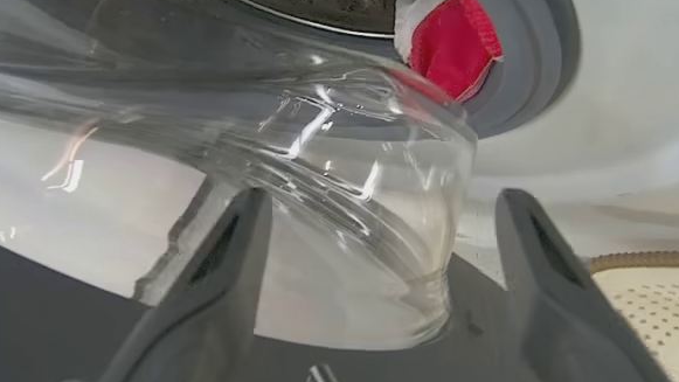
[INFO] which nearer point 618,243 vs the red clothes located at 454,43: The red clothes located at 454,43
[INFO] farther from camera (point 580,146 vs point 591,33): Point 580,146
[INFO] point 576,99 depth estimate: 0.291 metres
[INFO] point 666,207 vs point 669,87 nearer camera: Point 669,87
[INFO] viewer distance to point 643,233: 0.421 metres
[INFO] Euclidean the red clothes located at 454,43–point 669,87: 0.140 metres
[INFO] direct distance point 591,33–point 580,146: 0.130 metres
